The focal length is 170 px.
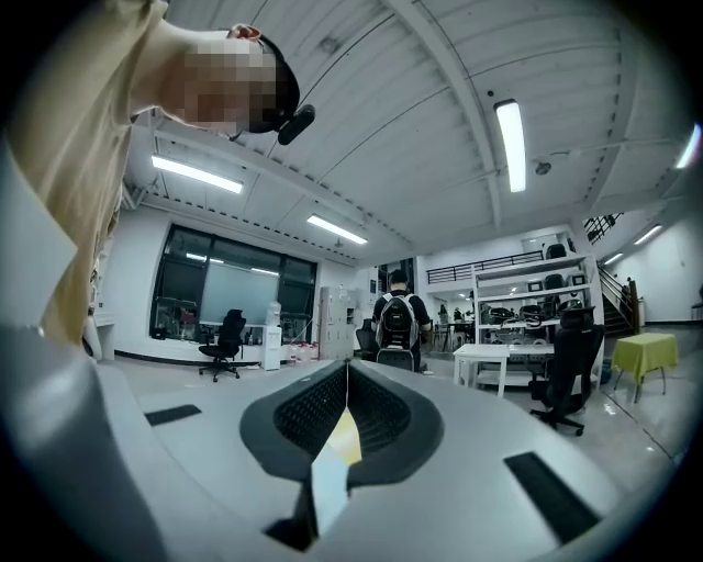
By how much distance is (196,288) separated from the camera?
266.0 cm

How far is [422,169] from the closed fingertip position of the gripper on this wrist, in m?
2.34

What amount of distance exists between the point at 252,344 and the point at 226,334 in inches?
30.02

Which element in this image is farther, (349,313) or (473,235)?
(349,313)

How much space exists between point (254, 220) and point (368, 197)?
2305mm

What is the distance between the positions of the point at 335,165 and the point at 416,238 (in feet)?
8.12

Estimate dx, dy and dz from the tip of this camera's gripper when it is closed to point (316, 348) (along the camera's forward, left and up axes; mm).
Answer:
(3253, 711, -1426)

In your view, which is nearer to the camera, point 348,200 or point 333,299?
point 348,200

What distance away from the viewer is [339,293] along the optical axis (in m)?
4.04

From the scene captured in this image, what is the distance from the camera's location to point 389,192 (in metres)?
2.22

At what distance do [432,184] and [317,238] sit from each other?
266.9 cm

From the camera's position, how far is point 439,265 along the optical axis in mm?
6562

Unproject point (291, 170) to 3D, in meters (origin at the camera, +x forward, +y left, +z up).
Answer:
(1.829, 0.748, 1.381)

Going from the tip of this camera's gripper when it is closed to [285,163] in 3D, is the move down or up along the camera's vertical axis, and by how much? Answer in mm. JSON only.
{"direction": "up", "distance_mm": 1483}

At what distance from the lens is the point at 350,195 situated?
7.697 ft

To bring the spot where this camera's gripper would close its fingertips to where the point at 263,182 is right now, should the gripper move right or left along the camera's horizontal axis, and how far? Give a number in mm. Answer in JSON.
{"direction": "left", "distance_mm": 1247}

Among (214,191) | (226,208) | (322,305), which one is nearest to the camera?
(214,191)

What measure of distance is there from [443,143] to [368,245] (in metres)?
2.83

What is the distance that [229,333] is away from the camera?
245.6 centimetres

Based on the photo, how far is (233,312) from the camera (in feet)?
8.62

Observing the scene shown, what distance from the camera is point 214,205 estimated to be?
240.8 cm

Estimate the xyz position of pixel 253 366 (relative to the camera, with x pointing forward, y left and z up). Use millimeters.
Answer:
(2767, 1903, -1700)

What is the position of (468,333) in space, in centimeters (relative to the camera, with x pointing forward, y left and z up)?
(400.8, -332.8, -152.4)

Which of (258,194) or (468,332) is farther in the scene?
(468,332)

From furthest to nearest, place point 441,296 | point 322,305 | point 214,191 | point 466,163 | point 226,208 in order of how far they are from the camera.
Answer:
point 441,296 → point 322,305 → point 226,208 → point 214,191 → point 466,163

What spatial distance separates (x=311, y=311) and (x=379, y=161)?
12.064 ft

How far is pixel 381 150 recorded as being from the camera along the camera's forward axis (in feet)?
5.11
